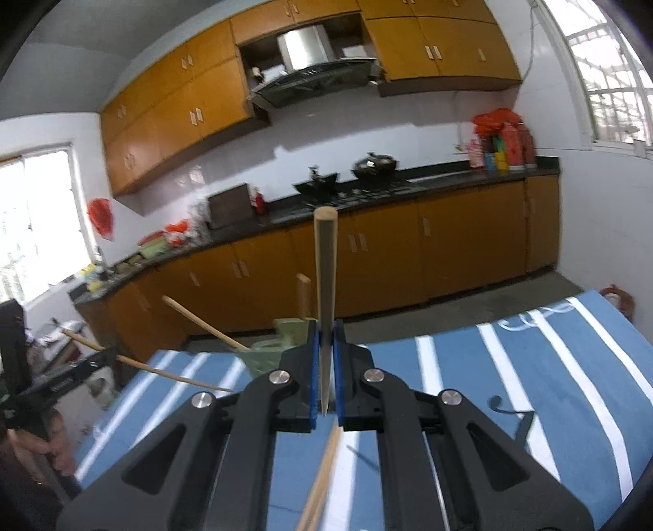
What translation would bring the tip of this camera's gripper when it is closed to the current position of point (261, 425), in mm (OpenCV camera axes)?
(-17, 3, -78)

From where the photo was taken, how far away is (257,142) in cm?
178.8

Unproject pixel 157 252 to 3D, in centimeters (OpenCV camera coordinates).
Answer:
(-150.7, -12.4, 188.9)

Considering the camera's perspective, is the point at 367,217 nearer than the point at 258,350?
No

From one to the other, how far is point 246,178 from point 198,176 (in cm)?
48.6

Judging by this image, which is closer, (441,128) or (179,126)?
(179,126)

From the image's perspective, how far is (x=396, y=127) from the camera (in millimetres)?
1641

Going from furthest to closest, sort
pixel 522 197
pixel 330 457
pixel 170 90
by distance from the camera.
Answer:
pixel 170 90 > pixel 522 197 > pixel 330 457

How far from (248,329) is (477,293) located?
1.656 metres

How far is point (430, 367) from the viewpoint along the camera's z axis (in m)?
0.378

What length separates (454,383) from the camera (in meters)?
0.329

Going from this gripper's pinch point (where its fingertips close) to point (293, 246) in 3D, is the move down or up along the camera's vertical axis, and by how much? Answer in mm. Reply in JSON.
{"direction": "up", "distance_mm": 152}

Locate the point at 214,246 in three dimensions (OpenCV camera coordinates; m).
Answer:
(-0.723, -0.132, 1.519)

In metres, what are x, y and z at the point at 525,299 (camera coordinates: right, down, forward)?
(1.312, 0.214, 1.247)

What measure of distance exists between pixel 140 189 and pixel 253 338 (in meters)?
1.908

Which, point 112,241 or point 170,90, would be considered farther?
point 112,241

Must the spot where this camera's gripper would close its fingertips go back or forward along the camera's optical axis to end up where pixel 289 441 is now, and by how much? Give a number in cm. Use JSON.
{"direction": "forward", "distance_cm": 17.7}

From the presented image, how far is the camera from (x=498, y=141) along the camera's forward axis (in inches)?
55.25

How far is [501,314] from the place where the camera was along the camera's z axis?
1229mm

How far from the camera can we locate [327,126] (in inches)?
66.81

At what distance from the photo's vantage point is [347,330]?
5.207 ft

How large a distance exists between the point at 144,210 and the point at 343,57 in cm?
239.9

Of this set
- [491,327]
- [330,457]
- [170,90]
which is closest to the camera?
[330,457]

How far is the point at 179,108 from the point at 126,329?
1.609 metres

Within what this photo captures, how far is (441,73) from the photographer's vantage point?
1142mm

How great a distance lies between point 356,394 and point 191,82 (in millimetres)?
2100

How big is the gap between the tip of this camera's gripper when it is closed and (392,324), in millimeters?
1482
